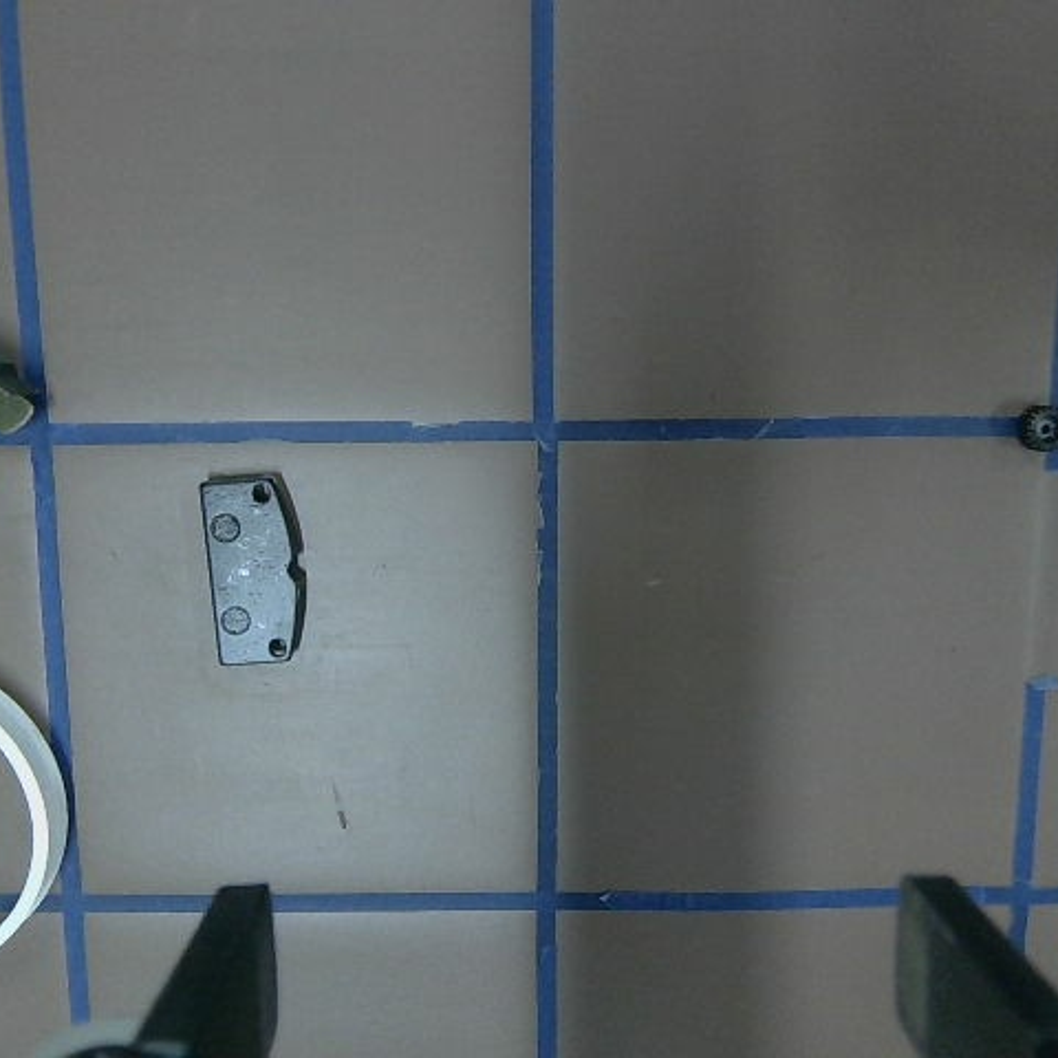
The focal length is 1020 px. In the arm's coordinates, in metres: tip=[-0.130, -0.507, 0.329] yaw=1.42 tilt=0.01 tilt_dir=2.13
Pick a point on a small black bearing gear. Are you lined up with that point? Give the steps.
Small black bearing gear: at (1039, 424)
Going straight down, the gripper lands at: (526, 577)
Gap right in the picture ≈ 0.239 m
Gap up in the picture ≈ 0.070 m
Picture right, in the arm's axes = (cos(yaw), sin(yaw)) = (cos(1.42), sin(1.42)) = (0.150, 0.989)
Picture up, in the arm's axes = (-sin(yaw), cos(yaw)) = (-0.989, 0.150)
Move = gap right × picture right + gap up × picture up = 0.239 × (0.150, 0.989) + 0.070 × (-0.989, 0.150) = (-0.033, 0.247) m
Goal = tip + move = (-0.130, -0.507) + (-0.033, 0.247) = (-0.163, -0.260) m
Length of the move = √((-0.033)² + 0.247²) = 0.249 m
Lined up (within 0.02 m)? 0.249 ≥ 0.02, so no
